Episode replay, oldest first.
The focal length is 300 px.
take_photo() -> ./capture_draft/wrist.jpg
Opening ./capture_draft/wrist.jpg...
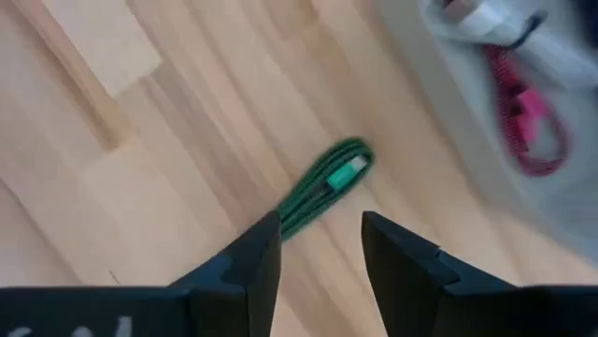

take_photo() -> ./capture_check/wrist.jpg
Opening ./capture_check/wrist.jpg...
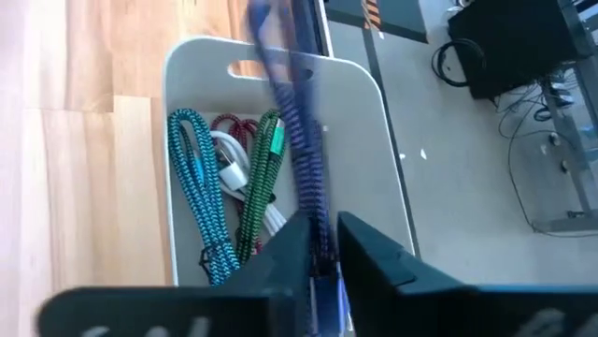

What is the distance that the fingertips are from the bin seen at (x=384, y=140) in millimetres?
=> roughly 111 millimeters
